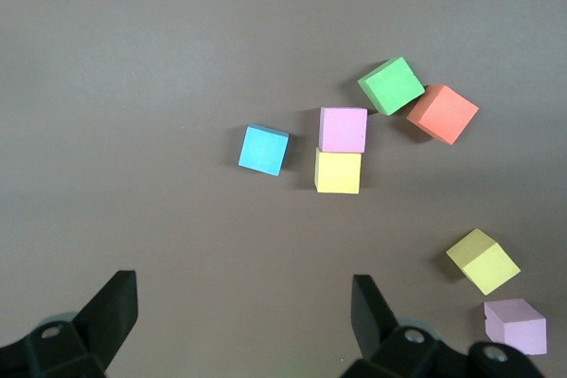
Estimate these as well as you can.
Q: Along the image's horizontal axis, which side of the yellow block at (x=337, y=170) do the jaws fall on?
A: left
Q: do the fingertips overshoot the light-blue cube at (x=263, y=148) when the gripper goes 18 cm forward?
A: no
